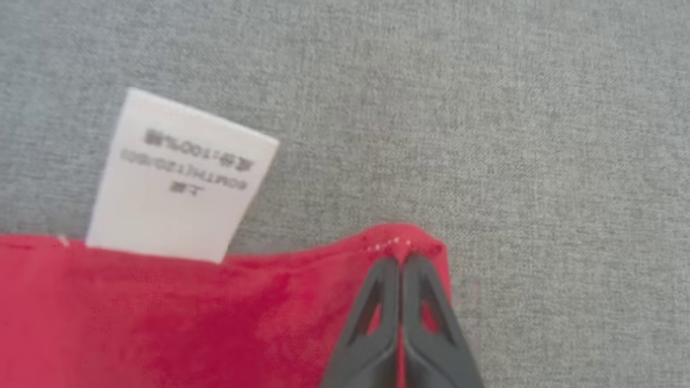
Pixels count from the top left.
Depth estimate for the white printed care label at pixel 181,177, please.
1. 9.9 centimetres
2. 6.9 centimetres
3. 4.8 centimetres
1.
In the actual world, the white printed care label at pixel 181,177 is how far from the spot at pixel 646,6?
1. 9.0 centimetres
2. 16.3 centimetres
2.
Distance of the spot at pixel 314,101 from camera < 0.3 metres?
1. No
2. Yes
2.
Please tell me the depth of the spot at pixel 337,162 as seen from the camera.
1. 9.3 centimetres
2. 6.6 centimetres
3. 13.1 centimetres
3.
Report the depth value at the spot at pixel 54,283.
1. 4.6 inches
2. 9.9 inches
1.
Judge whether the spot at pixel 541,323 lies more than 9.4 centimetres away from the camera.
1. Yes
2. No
1.
